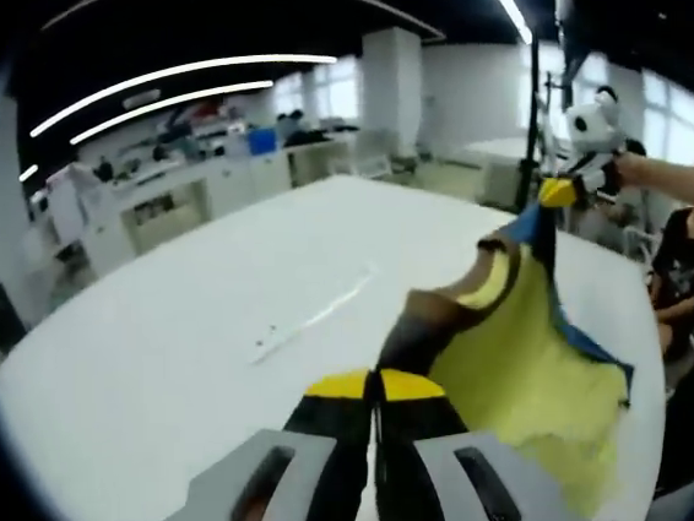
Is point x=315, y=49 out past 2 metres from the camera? Yes.
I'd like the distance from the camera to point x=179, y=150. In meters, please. 4.18
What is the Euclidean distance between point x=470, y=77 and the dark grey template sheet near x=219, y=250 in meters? Can't see any dark grey template sheet.
